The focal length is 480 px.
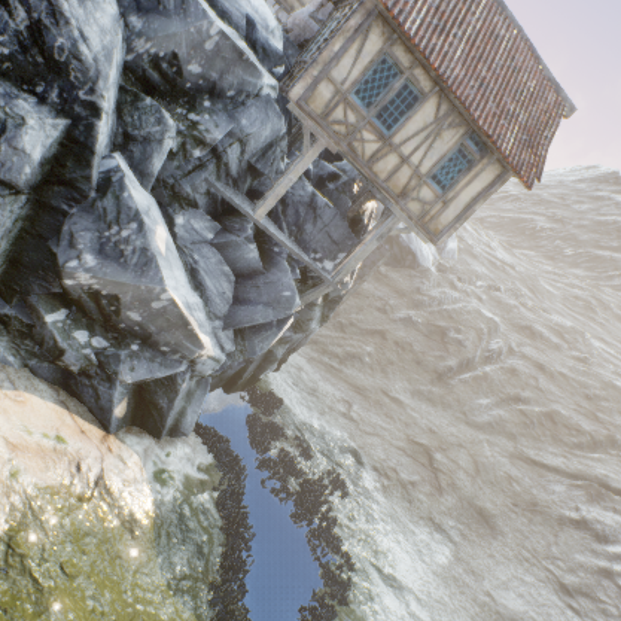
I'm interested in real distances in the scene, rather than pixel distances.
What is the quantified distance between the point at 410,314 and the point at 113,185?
95.3 ft

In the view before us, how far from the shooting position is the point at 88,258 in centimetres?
975

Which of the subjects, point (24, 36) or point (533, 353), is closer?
point (24, 36)

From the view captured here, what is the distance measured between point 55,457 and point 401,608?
41.7 ft

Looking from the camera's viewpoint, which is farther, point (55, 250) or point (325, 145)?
point (325, 145)

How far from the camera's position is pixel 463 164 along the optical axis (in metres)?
14.0

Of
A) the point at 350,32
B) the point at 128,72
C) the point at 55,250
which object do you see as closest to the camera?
the point at 55,250

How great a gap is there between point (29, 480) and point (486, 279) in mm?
50819

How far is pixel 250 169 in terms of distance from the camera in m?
14.4

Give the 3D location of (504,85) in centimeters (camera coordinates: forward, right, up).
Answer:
(1394, 558, 648)

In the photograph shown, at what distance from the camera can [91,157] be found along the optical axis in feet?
29.8

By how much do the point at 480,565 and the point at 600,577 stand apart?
6.76 meters

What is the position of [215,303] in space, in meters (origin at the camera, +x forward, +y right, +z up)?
(13.76, -2.77, 0.21)

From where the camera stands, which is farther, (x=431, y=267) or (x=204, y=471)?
(x=431, y=267)

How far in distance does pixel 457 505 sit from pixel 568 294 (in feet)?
187

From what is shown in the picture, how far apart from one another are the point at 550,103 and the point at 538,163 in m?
2.27

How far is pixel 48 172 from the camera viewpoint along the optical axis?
28.7ft

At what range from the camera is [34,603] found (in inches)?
292

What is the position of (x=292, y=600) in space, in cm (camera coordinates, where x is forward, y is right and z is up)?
(1332, -51, -820)

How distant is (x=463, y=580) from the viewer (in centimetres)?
1928

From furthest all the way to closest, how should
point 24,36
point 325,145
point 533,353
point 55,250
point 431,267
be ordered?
1. point 431,267
2. point 533,353
3. point 325,145
4. point 55,250
5. point 24,36

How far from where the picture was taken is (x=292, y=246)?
14.7 m

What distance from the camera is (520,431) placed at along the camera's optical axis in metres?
31.6
